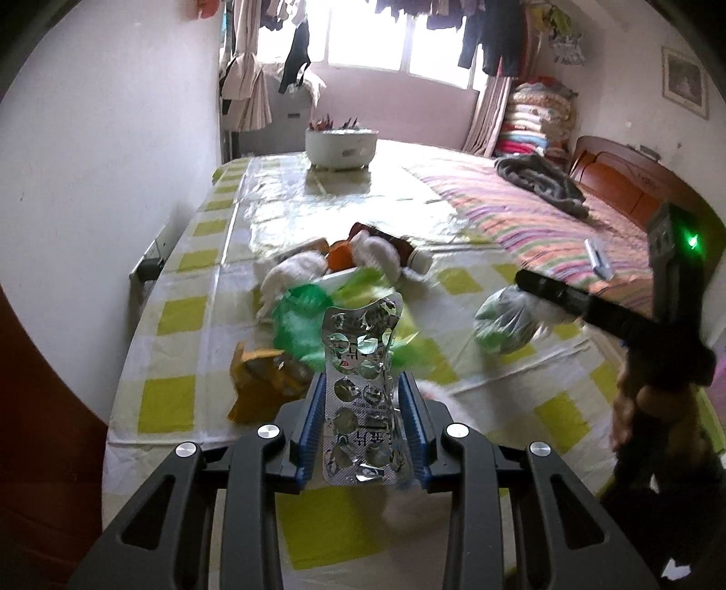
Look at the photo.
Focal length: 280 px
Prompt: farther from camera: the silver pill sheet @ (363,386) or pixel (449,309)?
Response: Between the silver pill sheet @ (363,386) and pixel (449,309), the greater distance from the camera belongs to pixel (449,309).

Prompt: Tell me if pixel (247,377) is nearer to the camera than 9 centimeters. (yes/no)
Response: no

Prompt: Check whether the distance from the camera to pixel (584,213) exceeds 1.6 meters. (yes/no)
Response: no

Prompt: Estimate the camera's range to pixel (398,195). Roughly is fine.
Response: Seen from the camera, pixel (398,195) lies at a depth of 60 centimeters.

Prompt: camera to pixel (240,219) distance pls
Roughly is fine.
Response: Along the camera's viewing axis, pixel (240,219) is 44 centimeters out.

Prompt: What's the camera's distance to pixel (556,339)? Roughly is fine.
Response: The range from the camera to pixel (556,339) is 28 centimeters.

